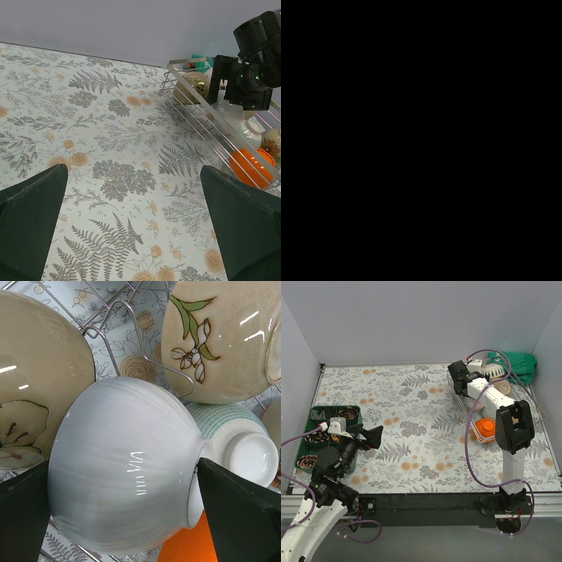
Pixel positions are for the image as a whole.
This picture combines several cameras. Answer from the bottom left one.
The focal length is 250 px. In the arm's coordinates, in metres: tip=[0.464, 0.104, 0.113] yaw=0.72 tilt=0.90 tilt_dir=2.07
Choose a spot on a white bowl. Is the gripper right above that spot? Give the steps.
White bowl: at (124, 493)
Where the gripper would land: (128, 464)
Error right in the picture ~ -0.012 m
Error up in the picture ~ -0.007 m
Picture right, in the arm's axes = (cos(yaw), sin(yaw)) = (cos(0.72), sin(0.72)) = (0.752, 0.659)
Picture up, in the arm's axes = (-sin(yaw), cos(yaw)) = (-0.659, 0.752)
Move = error right * picture right + error up * picture up = -0.012 * (0.752, 0.659) + (-0.007) * (-0.659, 0.752) = (-0.004, -0.013) m
New position = tip + move = (0.464, 0.104) + (-0.004, -0.013) = (0.460, 0.091) m
Length of the move = sqrt((-0.004)**2 + (-0.013)**2) = 0.014 m
Lined up (within 0.02 m)? 0.014 < 0.02, so yes
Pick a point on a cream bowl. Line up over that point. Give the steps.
Cream bowl: at (0, 380)
Where the gripper would land: (128, 464)
Error right in the picture ~ -0.066 m
Error up in the picture ~ 0.043 m
Picture right, in the arm's axes = (cos(yaw), sin(yaw)) = (cos(0.72), sin(0.72)) = (0.752, 0.659)
Picture up, in the arm's axes = (-sin(yaw), cos(yaw)) = (-0.659, 0.752)
Move = error right * picture right + error up * picture up = -0.066 * (0.752, 0.659) + 0.043 * (-0.659, 0.752) = (-0.078, -0.011) m
New position = tip + move = (0.464, 0.104) + (-0.078, -0.011) = (0.386, 0.093) m
Length of the move = sqrt((-0.078)**2 + (-0.011)**2) = 0.079 m
Lined up to begin with (within 0.02 m)? 0.079 >= 0.02, so no
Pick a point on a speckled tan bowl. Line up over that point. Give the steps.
Speckled tan bowl: at (224, 344)
Where the gripper would land: (128, 464)
Error right in the picture ~ 0.059 m
Error up in the picture ~ 0.075 m
Picture right, in the arm's axes = (cos(yaw), sin(yaw)) = (cos(0.72), sin(0.72)) = (0.752, 0.659)
Picture up, in the arm's axes = (-sin(yaw), cos(yaw)) = (-0.659, 0.752)
Move = error right * picture right + error up * picture up = 0.059 * (0.752, 0.659) + 0.075 * (-0.659, 0.752) = (-0.005, 0.095) m
New position = tip + move = (0.464, 0.104) + (-0.005, 0.095) = (0.459, 0.199) m
Length of the move = sqrt((-0.005)**2 + 0.095**2) = 0.095 m
Lined up to begin with (within 0.02 m)? 0.095 >= 0.02, so no
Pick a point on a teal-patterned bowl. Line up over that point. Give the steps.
Teal-patterned bowl: at (224, 421)
Where the gripper would land: (128, 464)
Error right in the picture ~ 0.090 m
Error up in the picture ~ 0.029 m
Picture right, in the arm's axes = (cos(yaw), sin(yaw)) = (cos(0.72), sin(0.72)) = (0.752, 0.659)
Picture up, in the arm's axes = (-sin(yaw), cos(yaw)) = (-0.659, 0.752)
Move = error right * picture right + error up * picture up = 0.090 * (0.752, 0.659) + 0.029 * (-0.659, 0.752) = (0.049, 0.081) m
New position = tip + move = (0.464, 0.104) + (0.049, 0.081) = (0.513, 0.185) m
Length of the move = sqrt(0.049**2 + 0.081**2) = 0.095 m
Lined up to begin with (within 0.02 m)? 0.095 >= 0.02, so no
